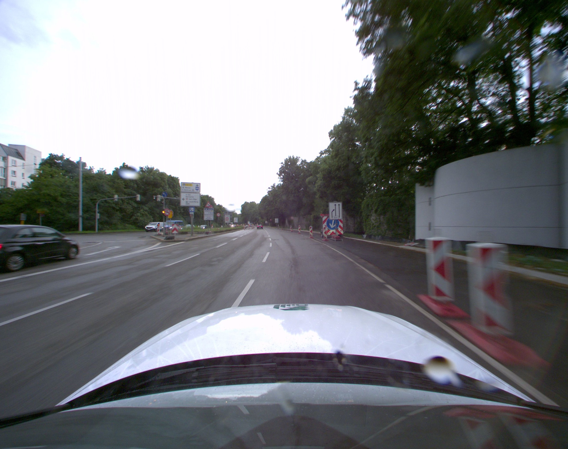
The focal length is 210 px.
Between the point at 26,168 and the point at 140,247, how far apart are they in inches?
3024

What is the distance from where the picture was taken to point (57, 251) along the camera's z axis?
8.11m

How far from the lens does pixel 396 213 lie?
19.7 meters

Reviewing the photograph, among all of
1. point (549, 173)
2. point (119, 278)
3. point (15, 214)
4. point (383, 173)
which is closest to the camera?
point (119, 278)

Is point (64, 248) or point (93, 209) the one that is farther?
point (93, 209)

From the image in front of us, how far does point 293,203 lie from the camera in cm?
5749

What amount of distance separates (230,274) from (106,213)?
48139 millimetres

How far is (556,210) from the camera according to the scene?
770 centimetres

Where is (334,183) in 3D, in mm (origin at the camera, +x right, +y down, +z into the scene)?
(6154, -5165, 28124)

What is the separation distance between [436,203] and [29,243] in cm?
1719

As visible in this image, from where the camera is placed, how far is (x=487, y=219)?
878 centimetres

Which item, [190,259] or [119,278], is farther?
[190,259]

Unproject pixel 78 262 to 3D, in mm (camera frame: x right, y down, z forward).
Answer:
(-8039, 1470, 8167)

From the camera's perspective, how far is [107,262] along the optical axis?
8049 millimetres

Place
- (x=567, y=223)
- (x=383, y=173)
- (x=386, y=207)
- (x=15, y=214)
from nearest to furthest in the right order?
(x=567, y=223) → (x=383, y=173) → (x=386, y=207) → (x=15, y=214)

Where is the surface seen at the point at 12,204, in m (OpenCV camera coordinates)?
(-41.88, -2.74, 32.27)

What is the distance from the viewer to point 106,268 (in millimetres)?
7161

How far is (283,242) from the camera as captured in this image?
58.0ft

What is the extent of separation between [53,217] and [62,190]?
15.8 ft

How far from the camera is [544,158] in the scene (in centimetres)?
784

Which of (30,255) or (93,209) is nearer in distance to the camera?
(30,255)

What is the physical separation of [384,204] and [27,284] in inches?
871

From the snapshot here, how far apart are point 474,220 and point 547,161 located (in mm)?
2914
